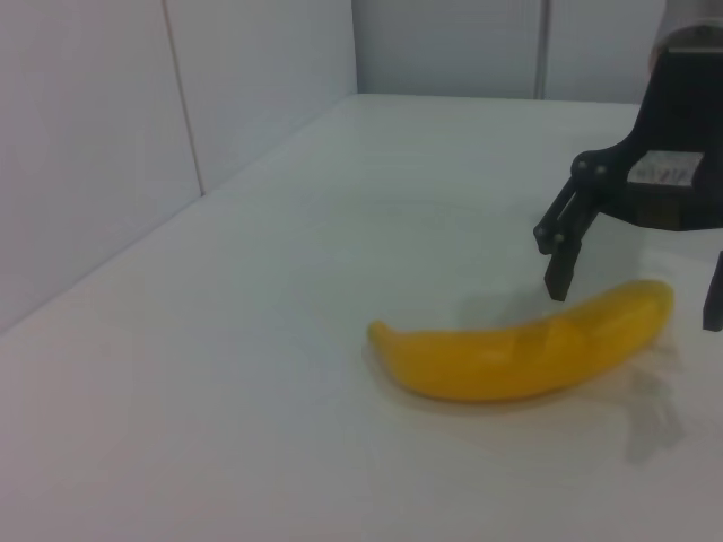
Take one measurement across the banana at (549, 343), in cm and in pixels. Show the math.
Real span: about 15.9 cm
Edges: (388, 369), (664, 326)
Span in pixels = sqrt((664 - 388)^2 + (369 - 326)^2) = 279 px
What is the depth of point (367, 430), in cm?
35.8
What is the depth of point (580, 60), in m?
0.795
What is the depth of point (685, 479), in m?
0.314
